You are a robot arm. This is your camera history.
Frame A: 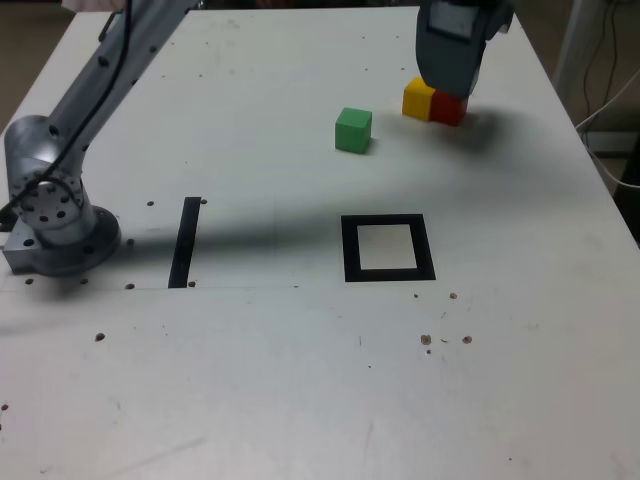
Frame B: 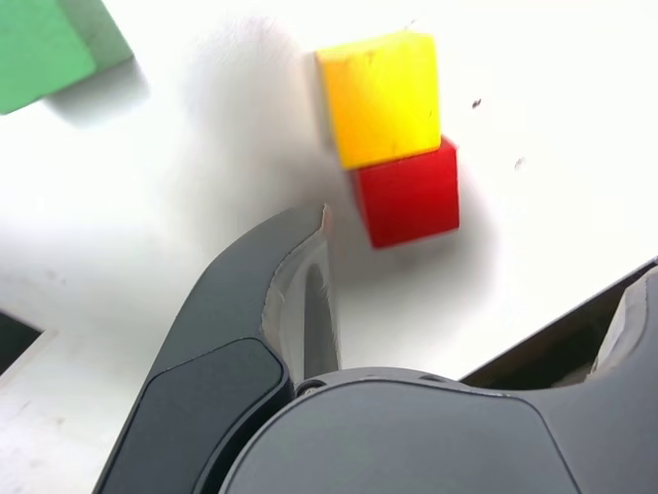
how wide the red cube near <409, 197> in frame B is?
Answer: roughly 1.6 inches
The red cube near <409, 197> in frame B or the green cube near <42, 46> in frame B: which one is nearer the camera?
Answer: the green cube
